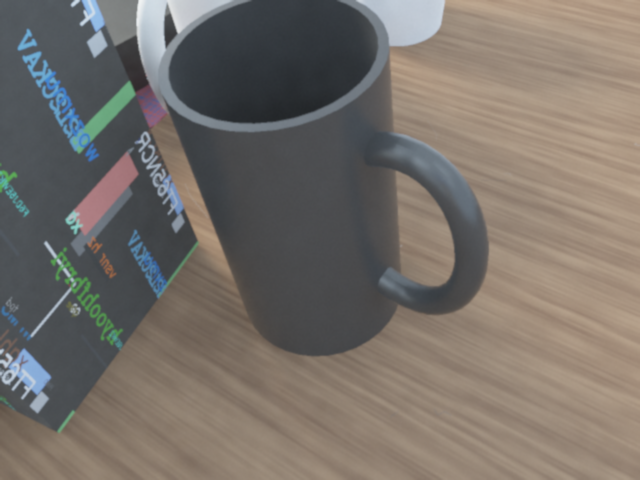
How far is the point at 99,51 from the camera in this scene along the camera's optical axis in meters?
0.208

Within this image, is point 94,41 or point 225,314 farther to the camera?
point 225,314

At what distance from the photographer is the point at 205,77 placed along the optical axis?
0.208 m

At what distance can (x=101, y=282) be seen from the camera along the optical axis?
0.240 m

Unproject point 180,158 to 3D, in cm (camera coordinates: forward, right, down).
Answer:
(33.1, -7.0, -4.1)

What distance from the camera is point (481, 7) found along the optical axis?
380mm

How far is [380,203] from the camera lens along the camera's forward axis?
0.204 metres

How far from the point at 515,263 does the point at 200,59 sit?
147mm

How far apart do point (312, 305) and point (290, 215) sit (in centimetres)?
4.7

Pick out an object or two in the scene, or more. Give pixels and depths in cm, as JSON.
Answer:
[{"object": "mug", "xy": [311, 170], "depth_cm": 17.5}]

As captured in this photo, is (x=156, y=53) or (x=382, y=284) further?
(x=156, y=53)

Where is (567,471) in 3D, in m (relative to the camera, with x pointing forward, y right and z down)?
(0.212, 0.080, 0.075)

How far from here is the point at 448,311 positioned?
214 mm

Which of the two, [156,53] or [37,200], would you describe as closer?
[37,200]

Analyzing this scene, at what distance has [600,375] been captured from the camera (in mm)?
231

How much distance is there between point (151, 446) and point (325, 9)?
0.528 ft

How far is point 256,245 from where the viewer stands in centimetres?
20.2

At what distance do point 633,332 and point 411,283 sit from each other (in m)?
0.086
